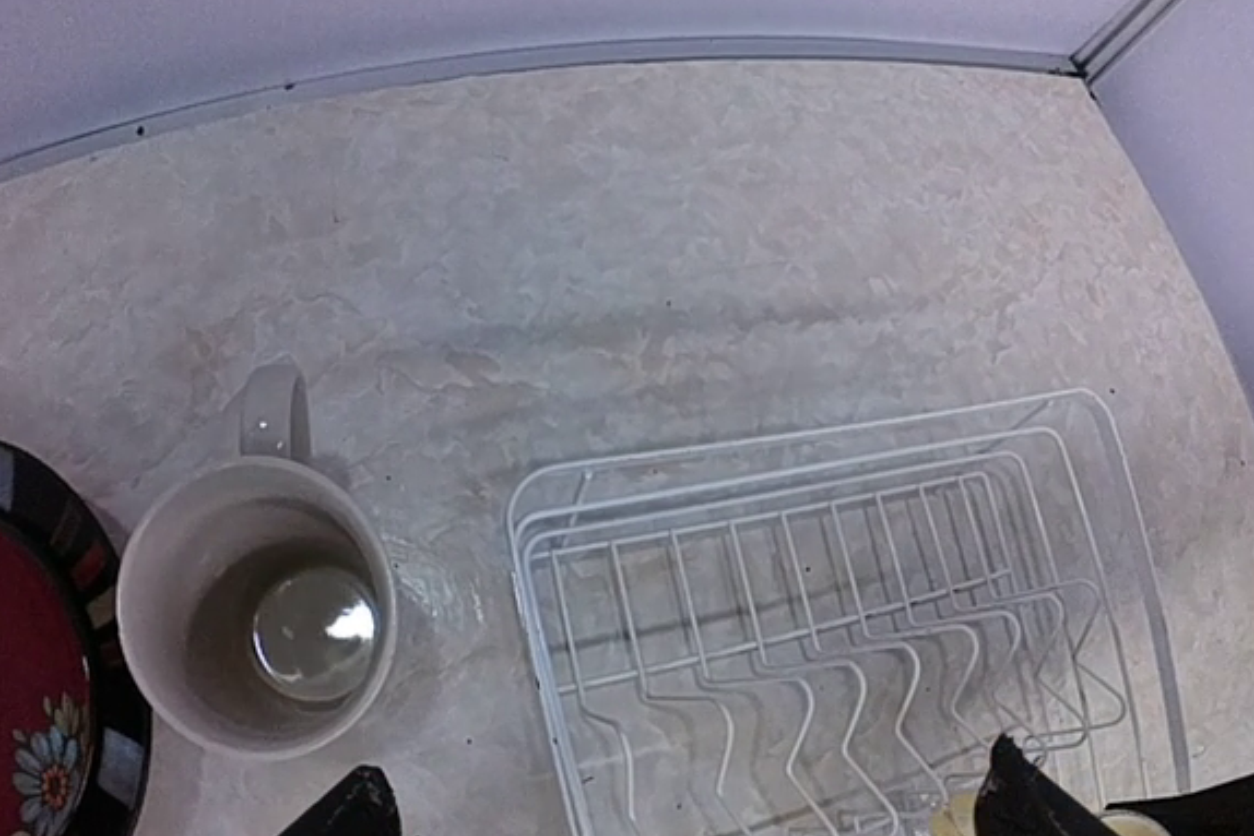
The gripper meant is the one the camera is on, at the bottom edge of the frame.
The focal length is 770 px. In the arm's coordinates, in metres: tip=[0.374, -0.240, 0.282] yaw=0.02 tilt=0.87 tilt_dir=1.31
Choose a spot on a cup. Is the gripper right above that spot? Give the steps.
Cup: pixel (254, 586)
Where the gripper would land: (509, 736)
Offset right in the image ≈ -0.120 m
Offset up in the image ≈ 0.059 m
Image right, in the arm's axes = (cos(yaw), sin(yaw)) = (cos(0.02), sin(0.02)) = (1.000, 0.020)
Image up, in the arm's axes = (-sin(yaw), cos(yaw)) = (-0.020, 1.000)
Move = offset right × image right + offset up × image up = -0.120 × (1.000, 0.020) + 0.059 × (-0.020, 1.000) = (-0.121, 0.057) m
Target = tip + move = (0.374, -0.240) + (-0.121, 0.057) = (0.253, -0.183) m
Length of the move = √((-0.121)² + 0.057²) = 0.134 m
Lined up (within 0.02 m)? 0.134 ≥ 0.02, so no
